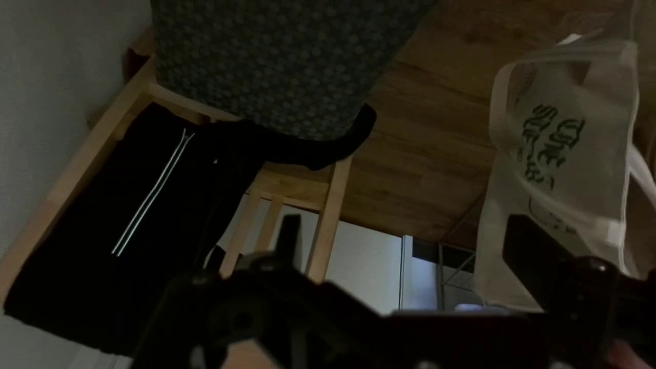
### Does the wooden chair at column 331, row 220 fall at a range of less than 2 meters from the camera? Write 1 for yes and 0 for no.
1

### Which is further into the scene, pixel column 388, row 220 or pixel column 356, row 61?
pixel column 388, row 220

### Compared with pixel column 464, row 180, is pixel column 261, row 261 closer to the camera? Write 1 for yes and 0 for no.
1

### what is distance between the wooden chair at column 331, row 220 and pixel column 209, row 259
(Unit: meters) Just the number.
0.232

### In terms of distance from the camera, does pixel column 260, row 28 exceed pixel column 319, row 269? Write 1 for yes and 0 for no.
0

### what depth is pixel column 209, row 259 at
(Unit: meters) Just the number.
0.677

